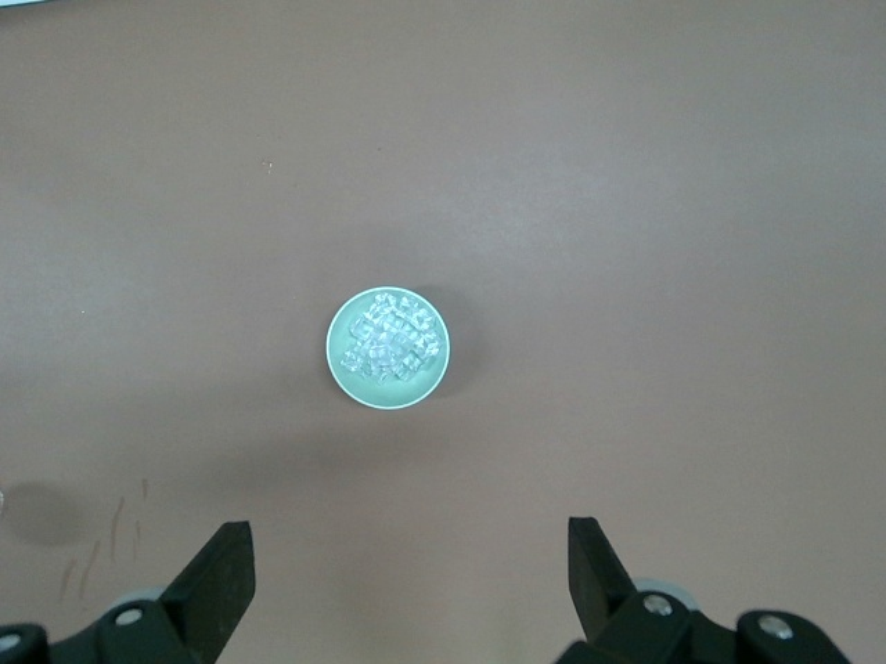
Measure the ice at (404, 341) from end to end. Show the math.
Actual size ≈ 10.5 cm
Opposite edges: (349, 328), (439, 350)
Apparent size = √((439 - 349)² + (350 - 328)²) = 93 px
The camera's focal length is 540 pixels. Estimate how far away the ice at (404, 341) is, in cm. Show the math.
Depth = focal length × actual size / apparent size = 540 × 10.5 / 93 = 61.0 cm
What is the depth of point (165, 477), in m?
0.653
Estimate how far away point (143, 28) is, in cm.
59.9
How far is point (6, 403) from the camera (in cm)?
64.3
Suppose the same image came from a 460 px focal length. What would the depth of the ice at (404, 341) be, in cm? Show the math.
Depth = focal length × actual size / apparent size = 460 × 10.5 / 93 = 51.9 cm
